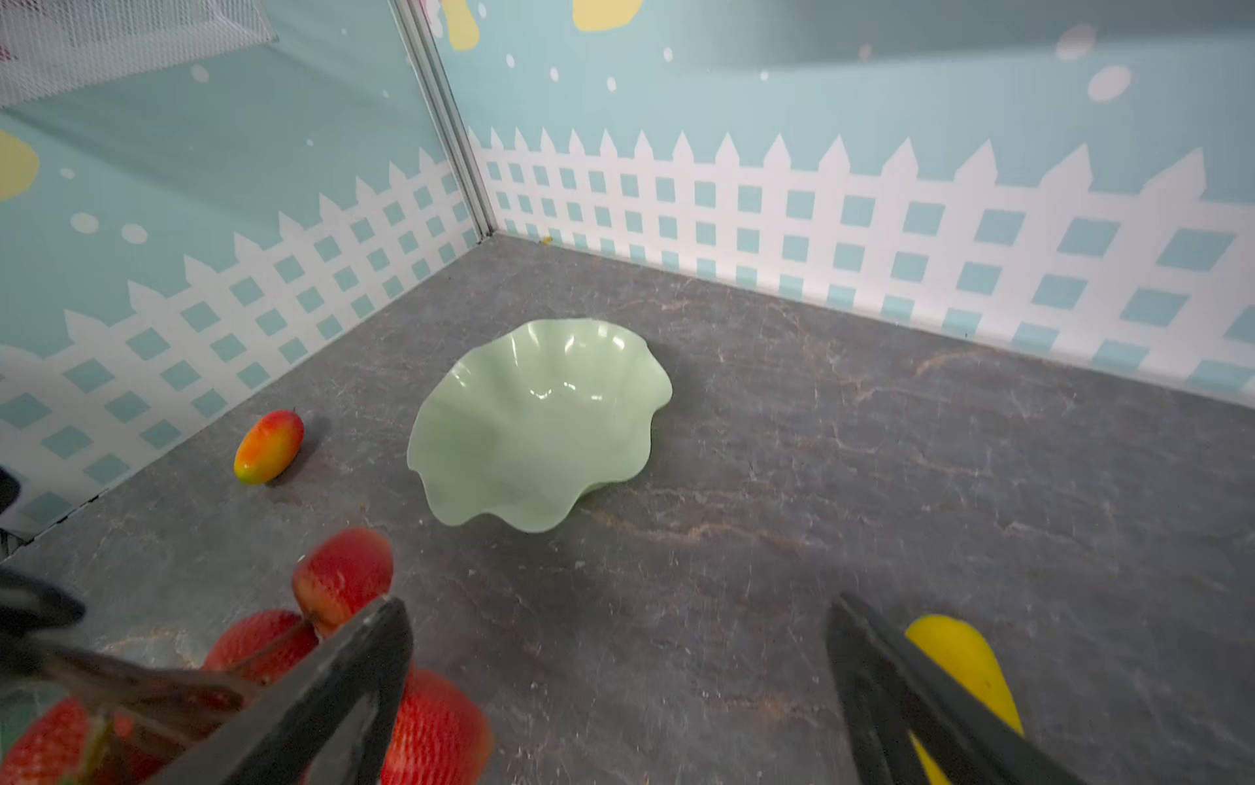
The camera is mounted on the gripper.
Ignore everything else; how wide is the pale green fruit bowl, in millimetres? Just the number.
216

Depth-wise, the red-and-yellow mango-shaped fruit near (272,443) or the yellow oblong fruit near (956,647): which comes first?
yellow oblong fruit

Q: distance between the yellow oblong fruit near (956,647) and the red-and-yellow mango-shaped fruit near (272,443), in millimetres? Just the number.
576

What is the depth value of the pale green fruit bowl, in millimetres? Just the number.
448

